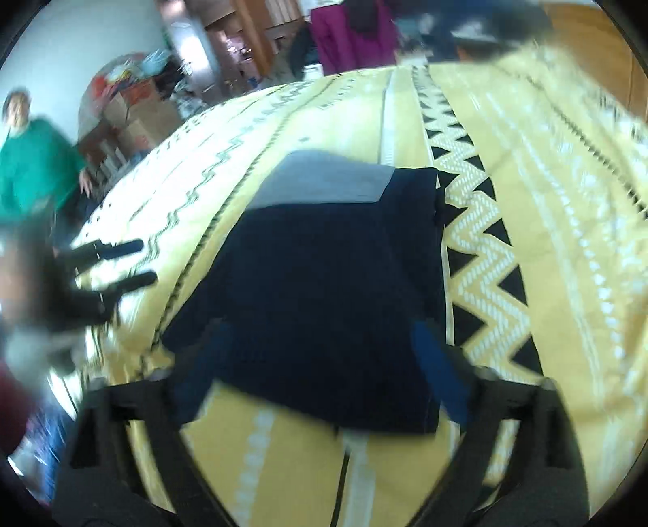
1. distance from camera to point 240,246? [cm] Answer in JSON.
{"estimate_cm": 28.3}
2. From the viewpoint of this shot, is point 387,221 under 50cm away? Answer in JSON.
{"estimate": true}
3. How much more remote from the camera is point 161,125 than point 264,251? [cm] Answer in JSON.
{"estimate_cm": 104.9}
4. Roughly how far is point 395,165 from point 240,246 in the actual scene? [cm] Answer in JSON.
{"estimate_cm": 26.3}
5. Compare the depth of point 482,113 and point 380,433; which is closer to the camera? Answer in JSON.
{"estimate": "point 380,433"}
